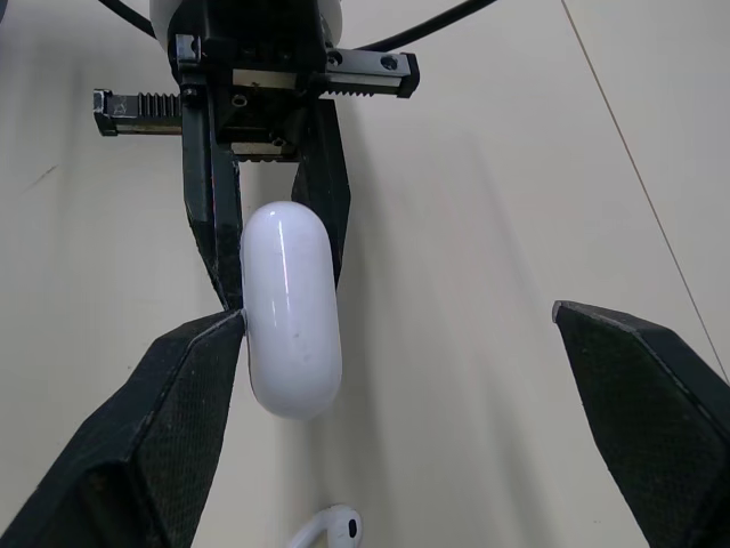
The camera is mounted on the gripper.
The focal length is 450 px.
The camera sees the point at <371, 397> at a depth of 20 centimeters.
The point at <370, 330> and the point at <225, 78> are 12 centimeters apart.
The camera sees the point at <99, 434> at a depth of 6 centimeters.
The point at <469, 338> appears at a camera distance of 22 centimeters.
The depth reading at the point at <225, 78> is 13 centimeters.
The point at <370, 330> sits 21 centimeters from the camera.
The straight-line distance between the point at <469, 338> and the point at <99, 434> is 18 centimeters.
